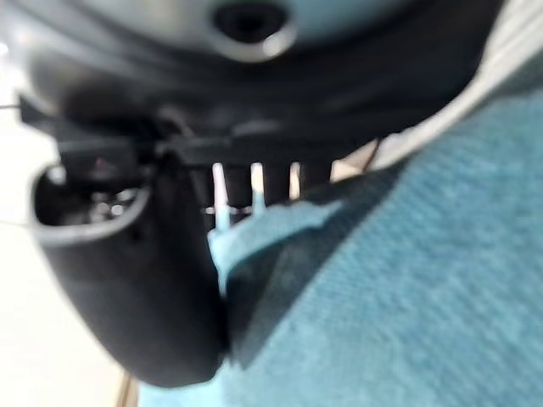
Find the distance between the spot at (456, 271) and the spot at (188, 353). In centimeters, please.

Approx. 7cm.

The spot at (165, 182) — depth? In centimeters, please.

Approx. 6cm.

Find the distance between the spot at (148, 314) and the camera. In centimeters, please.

Approx. 7cm.

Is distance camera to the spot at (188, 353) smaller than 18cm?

Yes.

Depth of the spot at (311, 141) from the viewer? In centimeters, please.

Approx. 6cm.

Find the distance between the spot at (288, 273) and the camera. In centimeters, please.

Approx. 7cm.

